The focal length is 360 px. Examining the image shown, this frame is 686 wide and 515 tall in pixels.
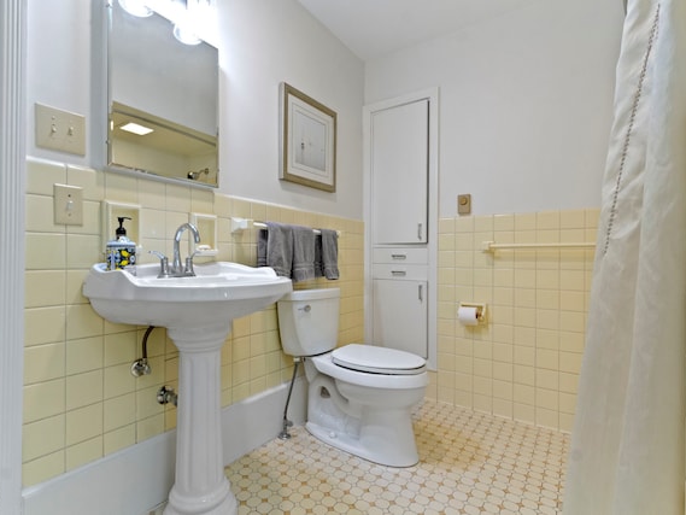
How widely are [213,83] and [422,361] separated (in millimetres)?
1462

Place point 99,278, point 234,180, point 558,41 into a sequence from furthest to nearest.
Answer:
1. point 558,41
2. point 234,180
3. point 99,278

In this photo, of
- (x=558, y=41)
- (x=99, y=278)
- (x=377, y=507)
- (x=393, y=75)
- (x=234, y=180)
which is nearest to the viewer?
(x=99, y=278)

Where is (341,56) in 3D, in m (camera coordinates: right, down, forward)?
(-0.01, -1.27, 2.26)

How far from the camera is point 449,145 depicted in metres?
2.16

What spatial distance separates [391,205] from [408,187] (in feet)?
0.52

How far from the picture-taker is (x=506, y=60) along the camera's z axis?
6.58 ft

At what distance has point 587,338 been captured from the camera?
557mm

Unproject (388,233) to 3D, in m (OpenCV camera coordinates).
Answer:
(0.30, -0.16, 2.36)

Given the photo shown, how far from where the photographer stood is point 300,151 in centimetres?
193

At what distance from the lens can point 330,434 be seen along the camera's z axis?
5.63 ft

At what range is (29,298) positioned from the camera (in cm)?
95

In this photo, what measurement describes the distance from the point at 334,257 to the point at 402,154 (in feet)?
2.79

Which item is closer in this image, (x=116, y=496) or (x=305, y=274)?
(x=116, y=496)

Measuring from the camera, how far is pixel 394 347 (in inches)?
91.1

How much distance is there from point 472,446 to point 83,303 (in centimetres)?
169

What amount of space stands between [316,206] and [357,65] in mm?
1078

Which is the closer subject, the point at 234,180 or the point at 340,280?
the point at 234,180

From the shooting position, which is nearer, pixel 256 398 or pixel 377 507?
pixel 377 507

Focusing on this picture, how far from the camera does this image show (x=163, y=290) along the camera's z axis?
0.90 meters

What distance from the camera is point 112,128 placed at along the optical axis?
113 cm

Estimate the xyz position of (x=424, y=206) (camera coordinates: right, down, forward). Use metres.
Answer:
(0.50, -0.31, 2.23)

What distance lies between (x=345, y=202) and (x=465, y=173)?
0.74 metres
